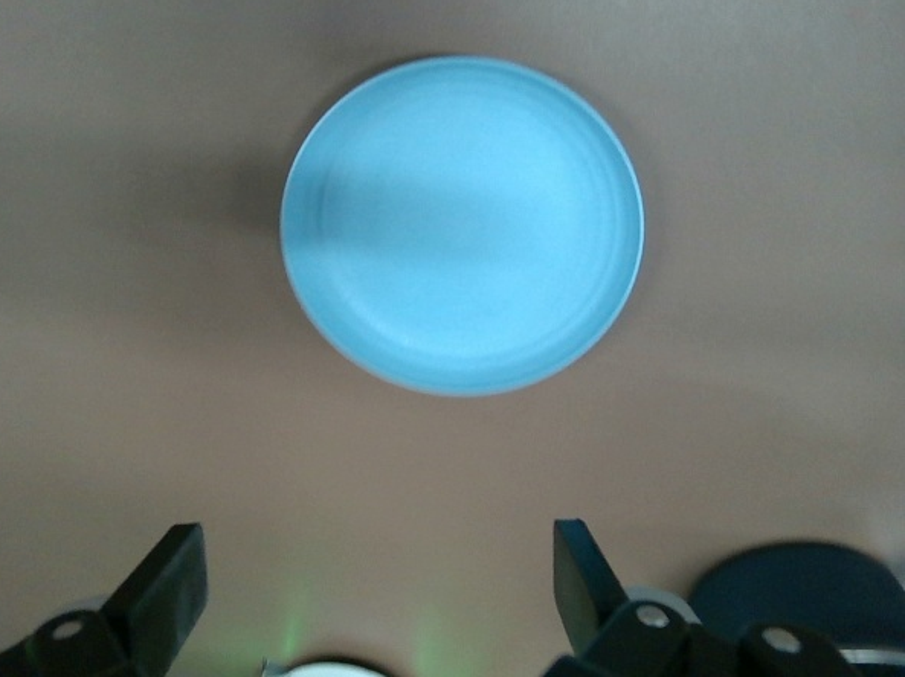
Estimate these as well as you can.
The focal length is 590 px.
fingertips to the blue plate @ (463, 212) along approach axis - 18 centimetres
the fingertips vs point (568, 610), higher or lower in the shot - higher
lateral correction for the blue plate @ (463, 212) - right
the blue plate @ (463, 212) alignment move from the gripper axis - right 4 centimetres; up 10 centimetres
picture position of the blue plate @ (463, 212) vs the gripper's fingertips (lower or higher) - higher
